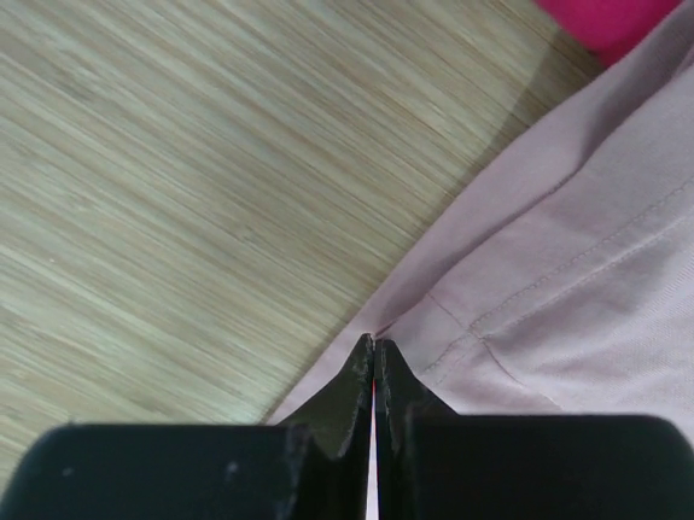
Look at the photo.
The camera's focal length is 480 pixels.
[INFO] L/R of the pink cloth at (x=594, y=278) w.r.t. gripper: right
[INFO] the pink cloth at (x=594, y=278) forward separation from the gripper tips along the tool axis: 1.1cm
